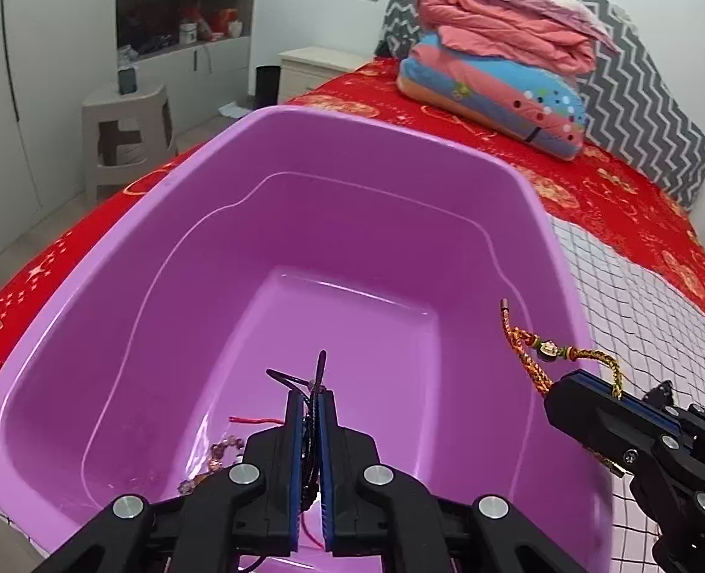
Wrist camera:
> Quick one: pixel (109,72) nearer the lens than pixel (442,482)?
No.
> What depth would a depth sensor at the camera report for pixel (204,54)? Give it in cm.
158.7
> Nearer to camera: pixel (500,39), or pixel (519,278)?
pixel (519,278)
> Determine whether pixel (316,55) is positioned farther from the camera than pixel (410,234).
Yes.
